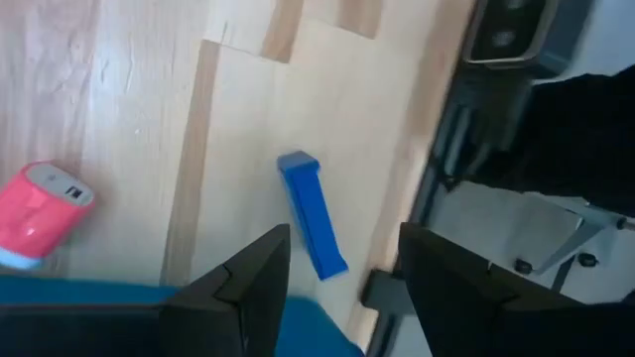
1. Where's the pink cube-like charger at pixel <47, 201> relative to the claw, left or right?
Confirmed: left.
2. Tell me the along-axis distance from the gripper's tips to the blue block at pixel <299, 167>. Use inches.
Still 1.8 inches.
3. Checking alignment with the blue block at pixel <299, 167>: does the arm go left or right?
Should be left.
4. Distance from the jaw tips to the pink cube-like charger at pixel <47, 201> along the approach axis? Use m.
Approximately 0.021 meters.
